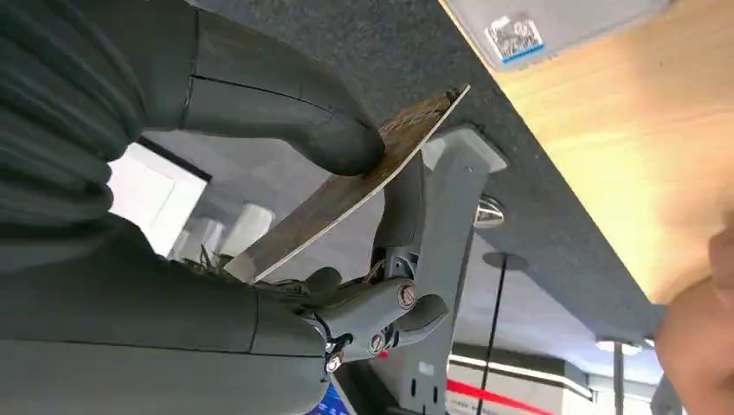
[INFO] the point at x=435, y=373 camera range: 1.15 metres
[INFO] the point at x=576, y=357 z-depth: 4.09 metres
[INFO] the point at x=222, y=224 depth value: 3.46 metres
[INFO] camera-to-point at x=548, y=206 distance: 1.71 metres
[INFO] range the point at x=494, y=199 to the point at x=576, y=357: 3.32 metres
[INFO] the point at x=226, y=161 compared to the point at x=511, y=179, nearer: the point at x=511, y=179
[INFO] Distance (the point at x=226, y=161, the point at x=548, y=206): 1.80 metres
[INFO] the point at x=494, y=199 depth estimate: 1.78 metres
